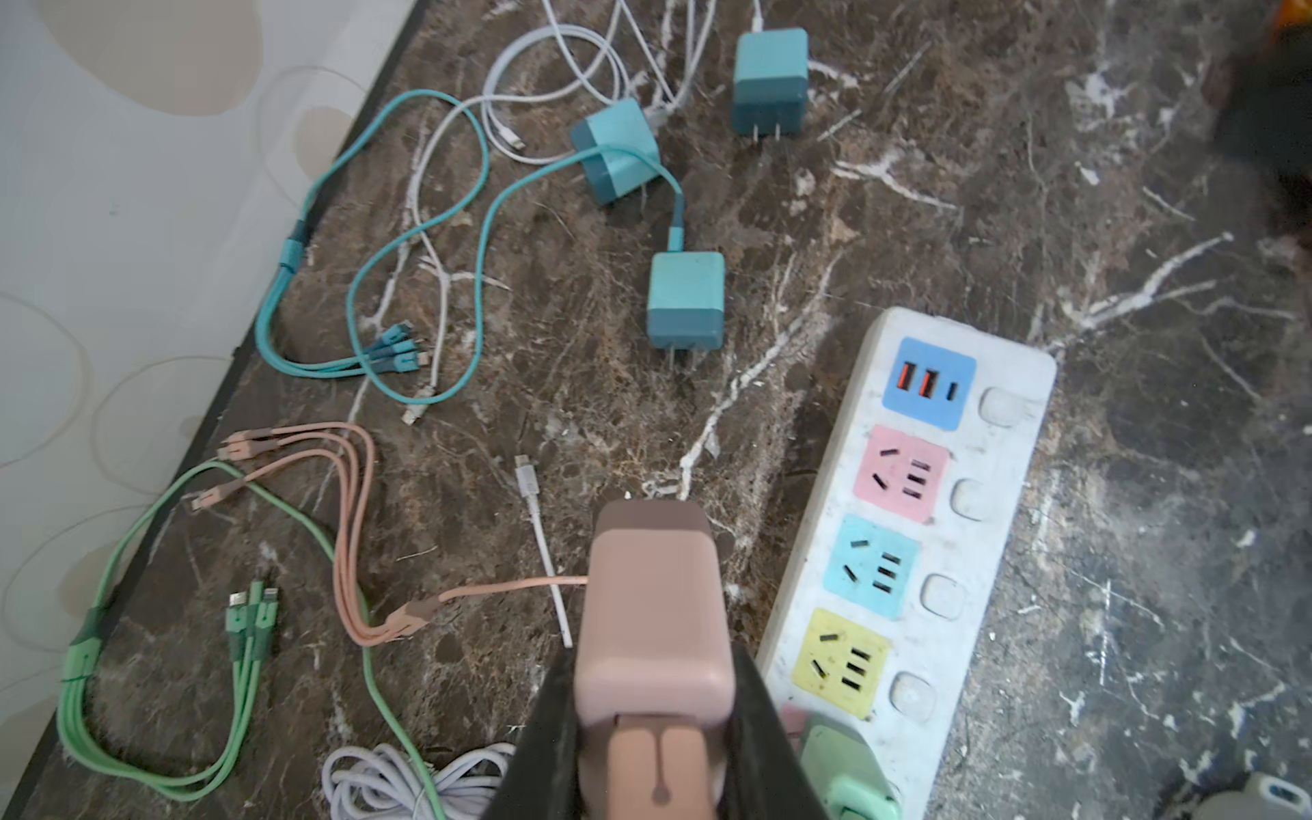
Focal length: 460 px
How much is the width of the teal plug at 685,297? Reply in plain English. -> Best guess: 4.1 cm.
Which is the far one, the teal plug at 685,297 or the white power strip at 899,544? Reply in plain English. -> Farther: the teal plug
